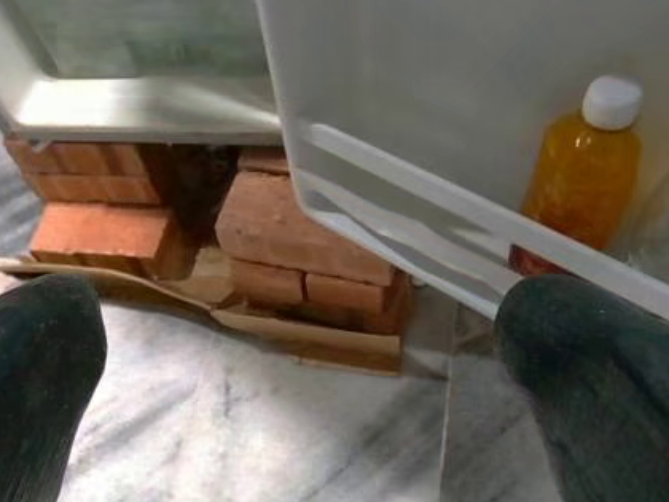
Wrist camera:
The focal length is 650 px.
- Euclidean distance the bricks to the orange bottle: 364 mm
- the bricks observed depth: 724 mm
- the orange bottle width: 56 mm
